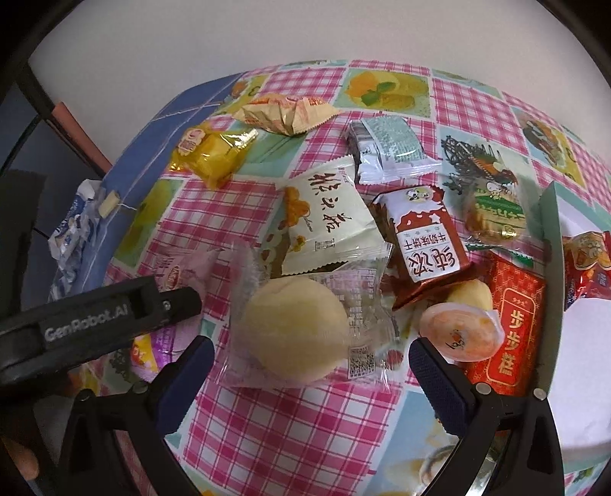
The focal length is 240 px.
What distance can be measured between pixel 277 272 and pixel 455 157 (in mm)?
188

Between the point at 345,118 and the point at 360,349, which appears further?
the point at 345,118

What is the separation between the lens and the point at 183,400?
0.070m

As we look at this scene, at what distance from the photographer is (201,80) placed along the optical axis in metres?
0.386

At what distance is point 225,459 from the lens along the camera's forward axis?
0.375ft

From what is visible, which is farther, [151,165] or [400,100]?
[151,165]

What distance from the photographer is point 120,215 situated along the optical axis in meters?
0.240

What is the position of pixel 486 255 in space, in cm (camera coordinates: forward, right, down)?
(13.0, 12.3, -0.9)

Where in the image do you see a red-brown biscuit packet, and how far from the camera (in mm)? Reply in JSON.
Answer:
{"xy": [428, 244], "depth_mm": 122}

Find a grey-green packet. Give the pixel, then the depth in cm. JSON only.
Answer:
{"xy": [386, 149], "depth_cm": 15.1}

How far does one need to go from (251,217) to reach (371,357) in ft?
0.460

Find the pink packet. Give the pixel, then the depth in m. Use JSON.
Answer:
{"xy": [180, 275], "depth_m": 0.143}

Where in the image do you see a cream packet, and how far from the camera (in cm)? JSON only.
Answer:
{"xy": [325, 221], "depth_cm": 14.6}

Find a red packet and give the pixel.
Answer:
[508,332]

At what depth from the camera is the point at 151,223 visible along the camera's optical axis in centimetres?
21.2

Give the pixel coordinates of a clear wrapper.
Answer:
[294, 332]

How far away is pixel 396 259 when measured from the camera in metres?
0.132

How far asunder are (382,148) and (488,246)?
0.103 metres

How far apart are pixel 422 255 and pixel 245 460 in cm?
17.1

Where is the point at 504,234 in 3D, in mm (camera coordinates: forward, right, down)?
(115, 130, -22)

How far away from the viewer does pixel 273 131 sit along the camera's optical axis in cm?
22.0

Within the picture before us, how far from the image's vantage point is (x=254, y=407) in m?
0.128
